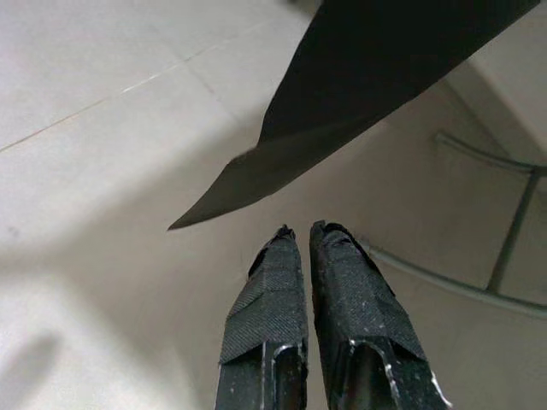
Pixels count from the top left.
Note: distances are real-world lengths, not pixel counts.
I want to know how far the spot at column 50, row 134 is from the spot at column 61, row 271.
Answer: 188 millimetres
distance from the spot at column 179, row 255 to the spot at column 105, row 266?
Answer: 95 millimetres
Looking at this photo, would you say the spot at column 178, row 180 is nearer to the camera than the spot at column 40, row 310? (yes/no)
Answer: no
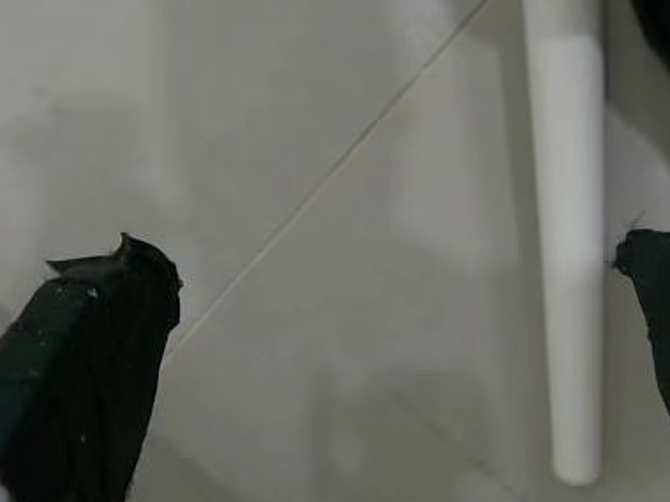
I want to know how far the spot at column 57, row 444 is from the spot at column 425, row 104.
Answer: 403 millimetres
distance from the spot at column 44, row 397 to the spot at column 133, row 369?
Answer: 19 millimetres
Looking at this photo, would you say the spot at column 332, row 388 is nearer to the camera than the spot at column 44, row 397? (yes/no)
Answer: no
